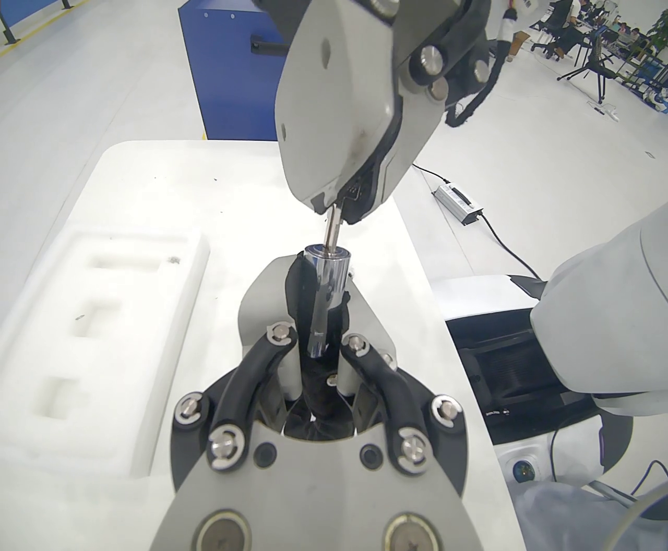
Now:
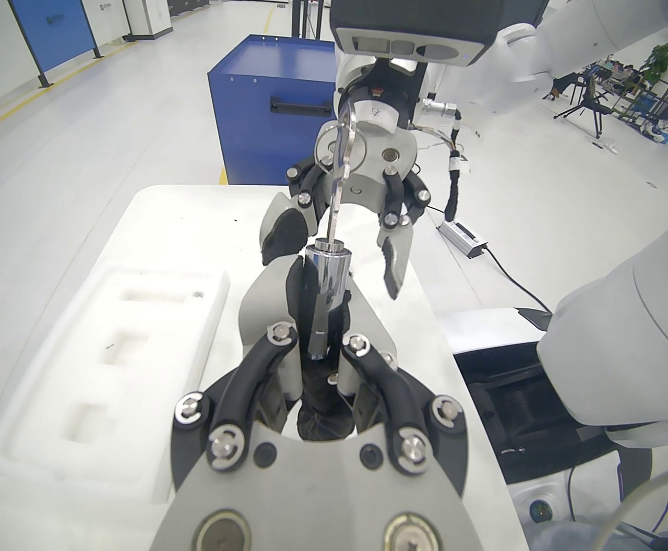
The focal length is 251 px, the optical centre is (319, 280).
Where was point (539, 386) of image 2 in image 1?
[528, 352]
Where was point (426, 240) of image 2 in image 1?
[422, 206]
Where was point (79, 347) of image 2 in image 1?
[46, 319]
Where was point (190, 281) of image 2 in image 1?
[164, 245]
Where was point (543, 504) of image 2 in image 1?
[525, 464]
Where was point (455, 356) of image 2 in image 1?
[447, 322]
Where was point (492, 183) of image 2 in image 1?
[492, 146]
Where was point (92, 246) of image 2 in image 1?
[69, 213]
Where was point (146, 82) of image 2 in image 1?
[119, 32]
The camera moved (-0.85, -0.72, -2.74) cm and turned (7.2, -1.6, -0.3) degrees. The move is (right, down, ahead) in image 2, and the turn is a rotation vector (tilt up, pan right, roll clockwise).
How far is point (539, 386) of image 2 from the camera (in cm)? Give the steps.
Match in image 1: (528, 352)
Lens distortion: too large to triangulate
Depth ≈ 63.5 cm
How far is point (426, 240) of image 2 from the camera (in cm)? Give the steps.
Match in image 1: (422, 206)
Lens distortion: small
With the camera's turn undone = (422, 206) rotated by (-7.2, 1.6, 0.3) degrees = (428, 239)
Shift in x = 428 - 426 = 2 px, too small to triangulate
Depth ≈ 152.0 cm
